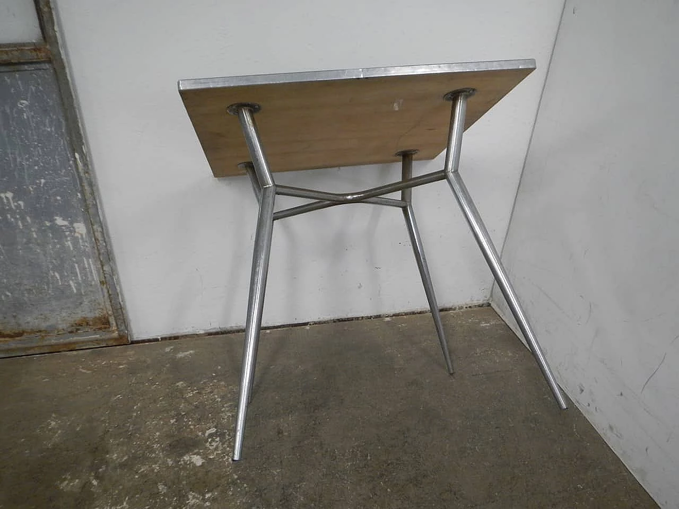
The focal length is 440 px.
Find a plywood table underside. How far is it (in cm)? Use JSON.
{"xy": [342, 114], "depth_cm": 95.4}
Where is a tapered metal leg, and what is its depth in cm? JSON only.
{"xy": [257, 269], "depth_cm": 99.2}
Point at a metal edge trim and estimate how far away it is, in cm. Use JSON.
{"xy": [354, 75], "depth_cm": 77.4}
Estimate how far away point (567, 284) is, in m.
1.444
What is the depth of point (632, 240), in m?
1.185
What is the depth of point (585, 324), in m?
1.366
